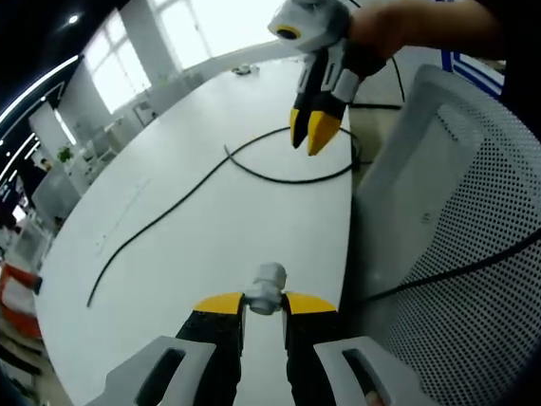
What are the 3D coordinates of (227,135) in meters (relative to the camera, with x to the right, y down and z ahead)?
(-0.131, -0.208, 0.582)

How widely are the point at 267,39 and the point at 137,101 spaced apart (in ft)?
7.76

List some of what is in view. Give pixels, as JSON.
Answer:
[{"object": "cable gland", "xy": [265, 287]}]

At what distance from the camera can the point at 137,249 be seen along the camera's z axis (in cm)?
35.9

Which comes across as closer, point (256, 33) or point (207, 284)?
point (207, 284)

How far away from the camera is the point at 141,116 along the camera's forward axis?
98.60 inches

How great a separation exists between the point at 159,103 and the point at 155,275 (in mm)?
1391

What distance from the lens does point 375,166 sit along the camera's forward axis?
0.859ft

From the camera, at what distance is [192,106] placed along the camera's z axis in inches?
38.89

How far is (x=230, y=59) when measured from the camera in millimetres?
1883

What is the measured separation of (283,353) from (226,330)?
0.581 ft

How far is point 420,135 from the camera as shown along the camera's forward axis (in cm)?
17.5

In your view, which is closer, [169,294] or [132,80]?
[169,294]

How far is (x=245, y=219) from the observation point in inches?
13.46

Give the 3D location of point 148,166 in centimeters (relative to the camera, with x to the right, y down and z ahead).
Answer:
(-43.2, -13.0, 61.3)

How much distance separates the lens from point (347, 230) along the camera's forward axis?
11.00 inches

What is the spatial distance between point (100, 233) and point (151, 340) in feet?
1.35
